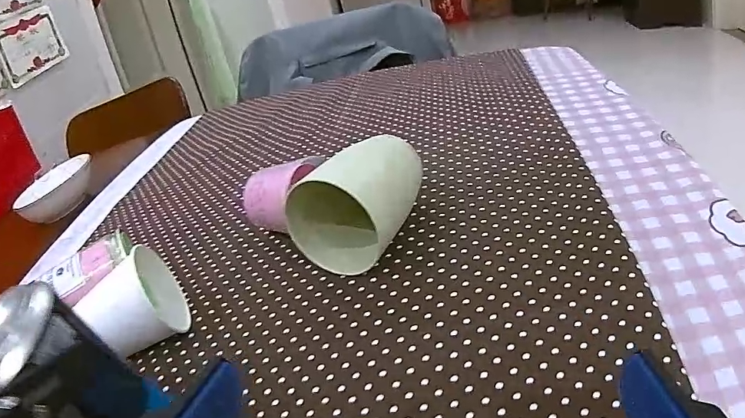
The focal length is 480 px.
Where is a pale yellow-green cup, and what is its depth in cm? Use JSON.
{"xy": [370, 205], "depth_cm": 30.3}
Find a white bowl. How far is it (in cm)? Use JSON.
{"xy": [58, 192], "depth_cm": 57.0}
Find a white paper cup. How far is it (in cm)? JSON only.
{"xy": [140, 306], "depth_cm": 27.5}
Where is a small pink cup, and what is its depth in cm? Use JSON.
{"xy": [267, 189], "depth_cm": 37.1}
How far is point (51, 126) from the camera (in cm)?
109.8
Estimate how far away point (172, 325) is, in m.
0.29
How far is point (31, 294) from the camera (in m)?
0.14
